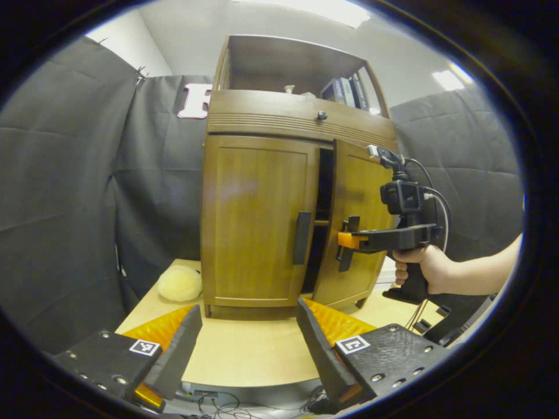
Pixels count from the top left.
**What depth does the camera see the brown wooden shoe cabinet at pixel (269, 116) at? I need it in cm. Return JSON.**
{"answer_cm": 42.2}

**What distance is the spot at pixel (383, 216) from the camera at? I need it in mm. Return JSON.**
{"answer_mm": 489}

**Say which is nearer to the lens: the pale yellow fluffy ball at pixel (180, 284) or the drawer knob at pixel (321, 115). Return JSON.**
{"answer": "drawer knob"}

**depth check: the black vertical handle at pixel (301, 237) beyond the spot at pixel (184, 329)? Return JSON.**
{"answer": true}

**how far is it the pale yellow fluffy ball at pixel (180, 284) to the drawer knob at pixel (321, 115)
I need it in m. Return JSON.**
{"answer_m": 0.796}

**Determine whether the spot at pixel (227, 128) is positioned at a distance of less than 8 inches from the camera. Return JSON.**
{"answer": false}

